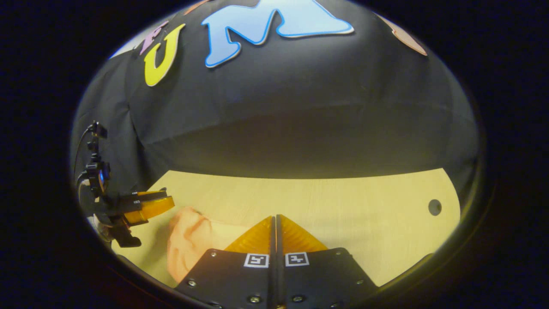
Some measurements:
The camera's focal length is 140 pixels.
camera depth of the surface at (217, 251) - 6.3 centimeters
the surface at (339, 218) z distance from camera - 21.1 centimeters
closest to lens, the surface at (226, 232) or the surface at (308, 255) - the surface at (308, 255)
